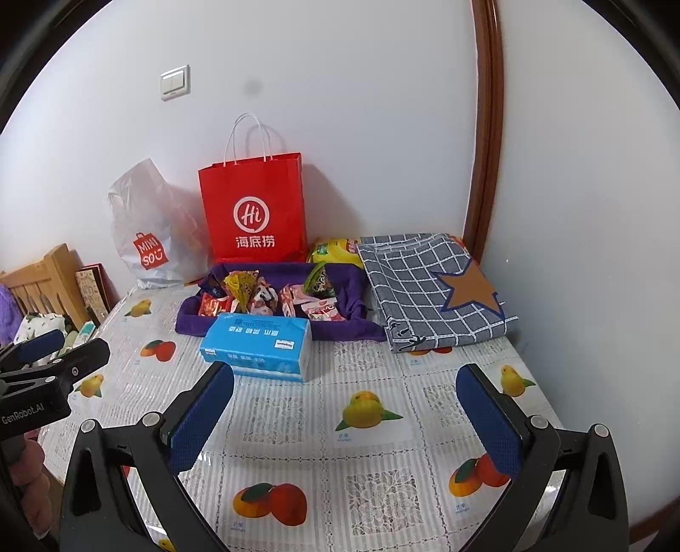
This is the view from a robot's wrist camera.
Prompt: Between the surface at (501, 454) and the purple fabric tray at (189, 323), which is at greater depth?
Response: Ranking the surface at (501, 454) and the purple fabric tray at (189, 323) by depth, the farther comes out as the purple fabric tray at (189, 323).

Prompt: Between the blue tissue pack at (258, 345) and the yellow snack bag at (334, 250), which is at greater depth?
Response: Ranking the blue tissue pack at (258, 345) and the yellow snack bag at (334, 250) by depth, the farther comes out as the yellow snack bag.

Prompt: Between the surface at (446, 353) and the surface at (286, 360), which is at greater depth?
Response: Ranking the surface at (446, 353) and the surface at (286, 360) by depth, the farther comes out as the surface at (446, 353).

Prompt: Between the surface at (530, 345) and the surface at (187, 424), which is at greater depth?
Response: Ranking the surface at (530, 345) and the surface at (187, 424) by depth, the farther comes out as the surface at (530, 345).

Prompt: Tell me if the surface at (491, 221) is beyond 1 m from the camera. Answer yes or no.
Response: no

